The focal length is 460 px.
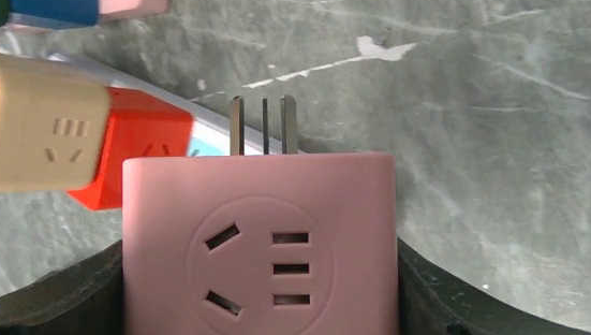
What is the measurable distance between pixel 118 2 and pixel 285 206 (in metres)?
0.282

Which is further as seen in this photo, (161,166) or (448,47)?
(448,47)

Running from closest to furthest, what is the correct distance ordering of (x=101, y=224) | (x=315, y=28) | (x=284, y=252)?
(x=284, y=252), (x=315, y=28), (x=101, y=224)

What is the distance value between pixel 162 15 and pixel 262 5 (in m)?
0.092

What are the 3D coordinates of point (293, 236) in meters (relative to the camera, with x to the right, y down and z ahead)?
(0.000, 0.015, 0.101)

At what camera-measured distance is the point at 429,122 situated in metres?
0.237

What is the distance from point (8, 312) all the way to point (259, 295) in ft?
0.153

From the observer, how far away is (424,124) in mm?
238

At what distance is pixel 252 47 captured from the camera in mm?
295

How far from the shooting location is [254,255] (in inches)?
3.91

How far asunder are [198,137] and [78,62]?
173 millimetres

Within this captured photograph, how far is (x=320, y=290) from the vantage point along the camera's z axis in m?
0.099

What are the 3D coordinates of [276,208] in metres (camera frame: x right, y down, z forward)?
(-0.004, 0.009, 0.100)

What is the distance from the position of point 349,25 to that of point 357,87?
3.4 cm

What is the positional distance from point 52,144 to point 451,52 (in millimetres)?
197

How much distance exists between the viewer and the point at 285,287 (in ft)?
0.325

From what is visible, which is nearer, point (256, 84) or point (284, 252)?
point (284, 252)

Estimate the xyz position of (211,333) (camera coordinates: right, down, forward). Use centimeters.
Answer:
(-1.8, 3.6, 9.8)

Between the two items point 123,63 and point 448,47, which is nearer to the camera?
point 448,47

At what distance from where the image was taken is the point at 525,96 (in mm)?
211

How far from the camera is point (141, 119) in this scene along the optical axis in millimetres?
255

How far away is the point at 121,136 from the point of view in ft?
0.812

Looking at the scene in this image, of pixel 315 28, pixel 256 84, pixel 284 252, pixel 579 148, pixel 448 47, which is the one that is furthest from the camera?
pixel 256 84
